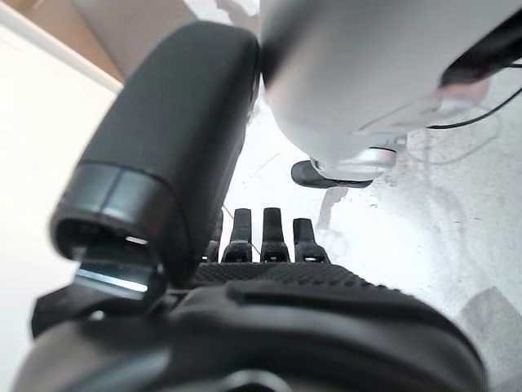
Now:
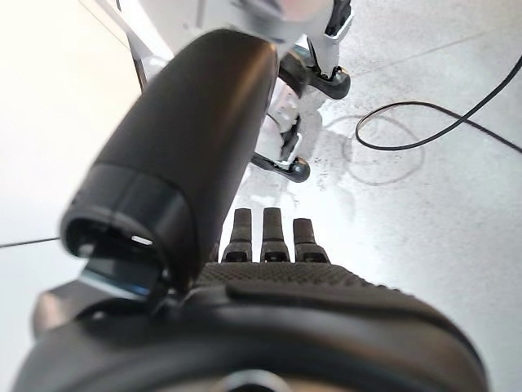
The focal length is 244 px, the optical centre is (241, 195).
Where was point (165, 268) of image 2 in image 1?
on the gripper
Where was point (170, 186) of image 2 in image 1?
on the gripper
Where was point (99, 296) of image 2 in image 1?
on the gripper
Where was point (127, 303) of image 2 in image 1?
on the gripper
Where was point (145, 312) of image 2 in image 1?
on the gripper
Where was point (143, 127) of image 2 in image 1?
on the gripper
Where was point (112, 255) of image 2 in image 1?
on the gripper
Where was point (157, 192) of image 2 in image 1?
on the gripper
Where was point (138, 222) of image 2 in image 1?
on the gripper
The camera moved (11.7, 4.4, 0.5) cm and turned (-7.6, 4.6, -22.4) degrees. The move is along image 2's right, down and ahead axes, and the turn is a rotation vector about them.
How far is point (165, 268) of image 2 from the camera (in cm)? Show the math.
Match in image 1: it moves with the camera, so can't triangulate
Depth ≈ 5.2 cm
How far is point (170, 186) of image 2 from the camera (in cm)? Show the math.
Match in image 1: it moves with the camera, so can't triangulate
Depth ≈ 5.0 cm
